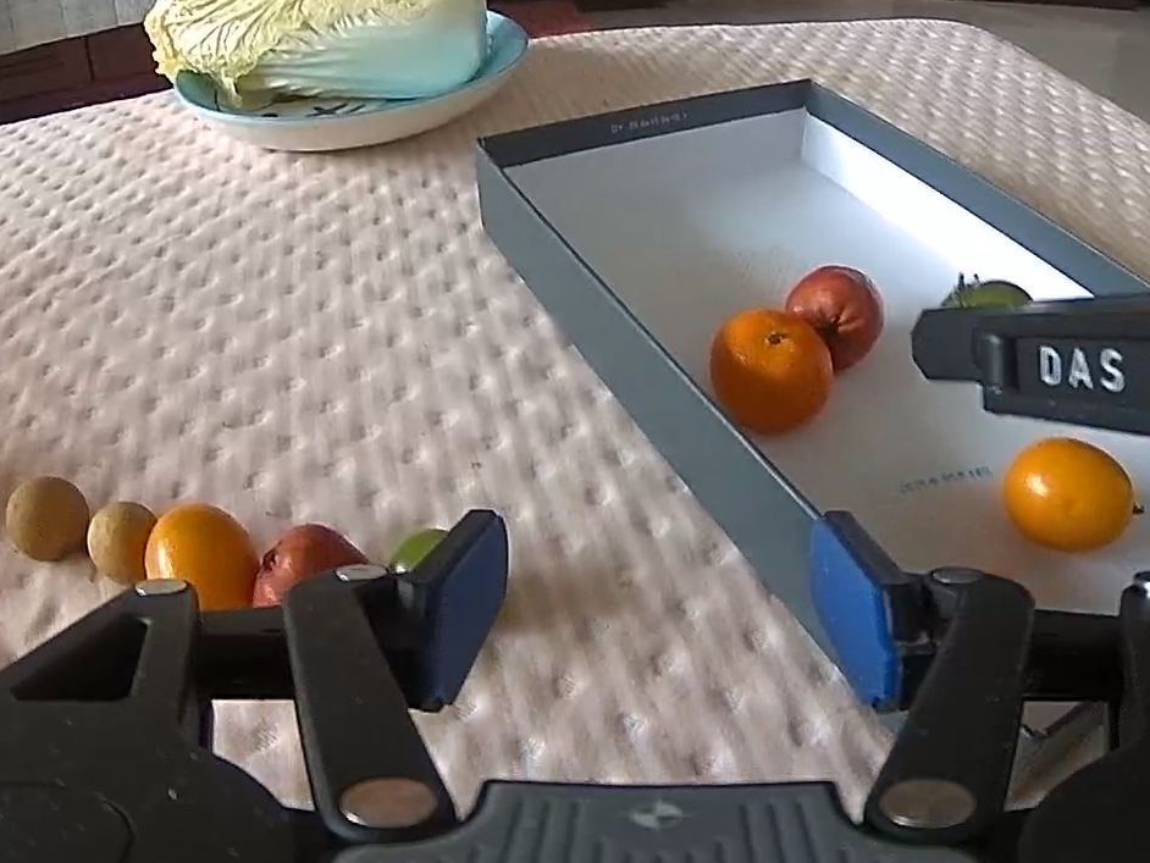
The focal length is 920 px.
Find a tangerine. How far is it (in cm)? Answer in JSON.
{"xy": [1066, 492], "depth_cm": 23.0}
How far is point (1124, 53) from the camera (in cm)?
247.5
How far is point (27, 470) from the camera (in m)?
0.248
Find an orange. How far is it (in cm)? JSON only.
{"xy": [768, 360], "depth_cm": 26.9}
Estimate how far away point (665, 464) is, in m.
0.275
